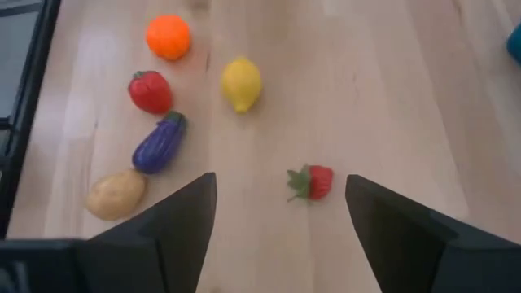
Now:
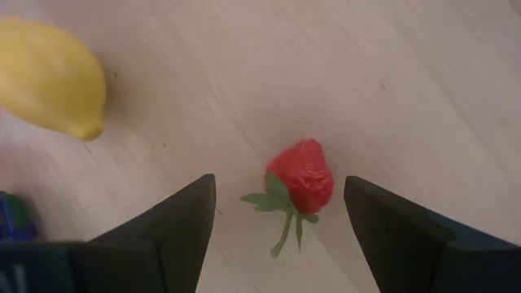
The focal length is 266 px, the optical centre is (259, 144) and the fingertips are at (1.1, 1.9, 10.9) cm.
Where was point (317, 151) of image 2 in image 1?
[330, 174]
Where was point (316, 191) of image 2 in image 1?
[322, 189]
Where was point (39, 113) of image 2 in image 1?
[232, 94]
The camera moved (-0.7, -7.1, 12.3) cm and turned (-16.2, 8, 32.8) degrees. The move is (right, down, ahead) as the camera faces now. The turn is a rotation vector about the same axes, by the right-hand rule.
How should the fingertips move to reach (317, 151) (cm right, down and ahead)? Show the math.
In image 1: (330, 174)
Lens distortion: small
Without the rotation = (330, 174) rotated by (16.2, -8, -32.8) degrees = (278, 69)
Shift in y = 69 - 151 = -82 px
Pixels from centre = 69 - 144 = -75 px
Depth = (focal length * move down - pixels from centre * move ahead) / shift = (266 * (-7.1) - (-75) * 12.3) / (-82) = (-1888.6 - (-922.5)) / (-82) = -966.1 / (-82) = 11.8 cm
Right of the camera = (x - centre x) * depth / focal length = (317 - 259) * 11.8 / 266 = 2.6 cm
Down from the camera = (y - centre y) * depth / focal length = (151 - 144) * 11.8 / 266 = 0.3 cm
From the fingertips = (right, down, depth) - fingertips = (2.6, 0.3, 11.8) - (1.1, 1.9, 10.9) = (1.5, -1.6, 0.9) cm
Would the fingertips close on that exact spot? maybe
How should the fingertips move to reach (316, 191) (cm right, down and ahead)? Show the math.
In image 1: (322, 189)
Lens distortion: small
Without the rotation = (322, 189) rotated by (16.2, -8, -32.8) degrees = (279, 87)
Shift in y = 87 - 191 = -104 px
Pixels from centre = 87 - 144 = -57 px
Depth = (focal length * move down - pixels from centre * move ahead) / shift = (266 * (-7.1) - (-57) * 12.3) / (-104) = (-1888.6 - (-701.1)) / (-104) = -1187.5 / (-104) = 11.4 cm
Right of the camera = (x - centre x) * depth / focal length = (316 - 259) * 11.4 / 266 = 2.4 cm
Down from the camera = (y - centre y) * depth / focal length = (191 - 144) * 11.4 / 266 = 2.0 cm
From the fingertips = (right, down, depth) - fingertips = (2.4, 2.0, 11.4) - (1.1, 1.9, 10.9) = (1.3, 0.1, 0.5) cm
Would the fingertips close on that exact spot? yes
